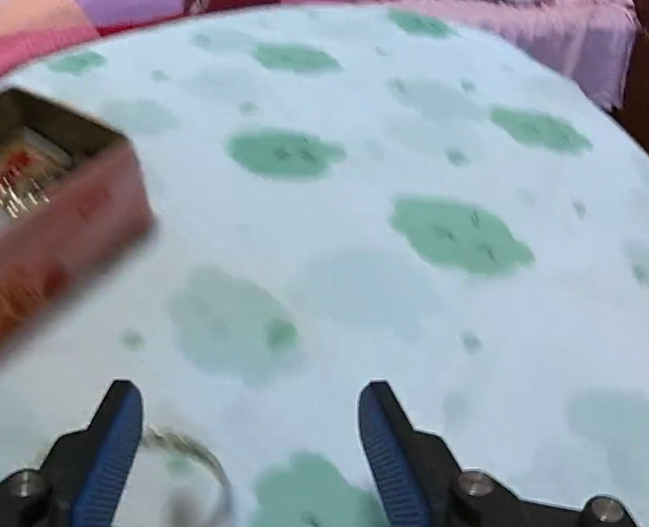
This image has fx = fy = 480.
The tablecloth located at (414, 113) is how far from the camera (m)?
Close to 0.288 m.

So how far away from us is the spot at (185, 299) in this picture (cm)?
It's 19.4 cm away.

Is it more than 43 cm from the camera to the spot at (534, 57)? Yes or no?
Yes

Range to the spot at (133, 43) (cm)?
36.5 cm or so.

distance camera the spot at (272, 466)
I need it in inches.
5.8 in from the camera.

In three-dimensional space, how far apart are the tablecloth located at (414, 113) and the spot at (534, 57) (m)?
Somewhere around 0.919 m.

